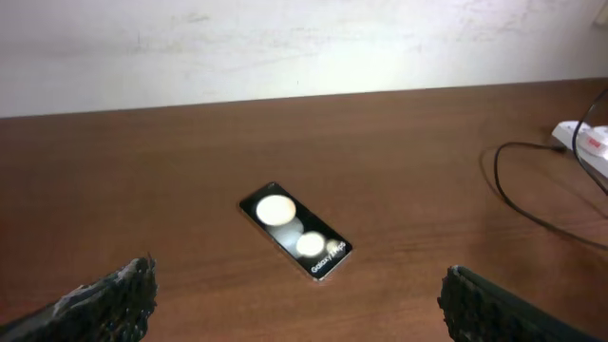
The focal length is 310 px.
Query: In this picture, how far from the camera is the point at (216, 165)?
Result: about 51.8 centimeters
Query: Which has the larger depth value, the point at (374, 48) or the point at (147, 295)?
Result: the point at (374, 48)
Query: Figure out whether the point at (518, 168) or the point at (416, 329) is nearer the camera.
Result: the point at (416, 329)
